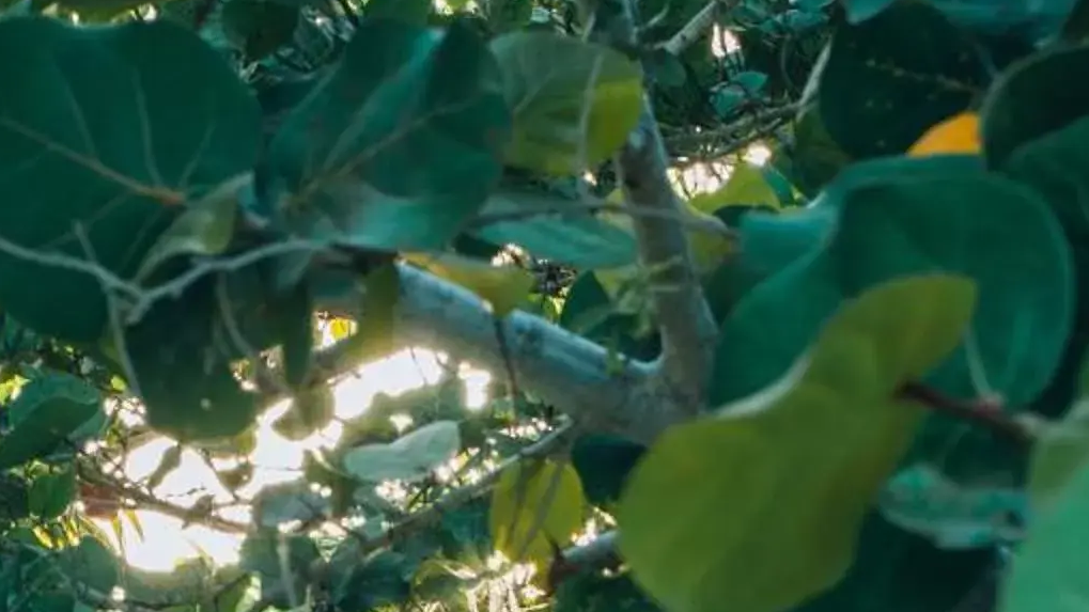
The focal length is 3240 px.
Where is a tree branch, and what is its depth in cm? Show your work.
Position in the image: (533, 359)
Opposite edges: (399, 295), (674, 423)
Size in the image = √((674 − 399)² + (423 − 295)²) = 303 px
Real size ≈ 22.0 cm
Distance from the camera = focal length × real size ÷ size in the image = 3240 × 22.0 ÷ 303 = 235.2 cm
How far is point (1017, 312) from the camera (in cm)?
172.4
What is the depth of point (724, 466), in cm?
165.3
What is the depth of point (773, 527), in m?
1.67
